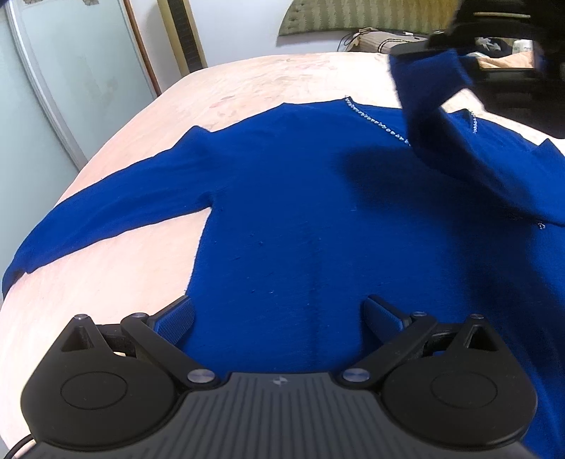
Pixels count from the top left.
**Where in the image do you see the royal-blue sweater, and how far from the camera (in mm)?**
column 300, row 211, 203 mm

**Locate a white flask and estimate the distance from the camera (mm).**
not found

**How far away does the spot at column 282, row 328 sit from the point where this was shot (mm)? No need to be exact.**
147 mm

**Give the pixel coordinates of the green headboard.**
column 353, row 17

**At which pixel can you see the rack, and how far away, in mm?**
not found

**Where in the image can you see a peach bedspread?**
column 247, row 84

